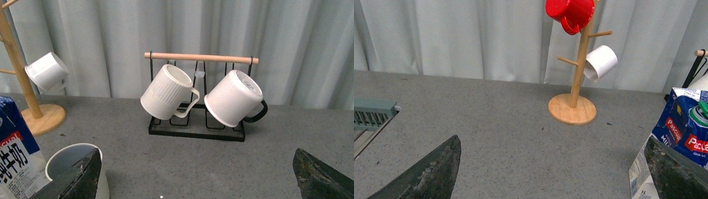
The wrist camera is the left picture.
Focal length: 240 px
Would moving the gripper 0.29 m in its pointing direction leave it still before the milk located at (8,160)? no
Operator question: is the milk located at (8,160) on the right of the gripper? no
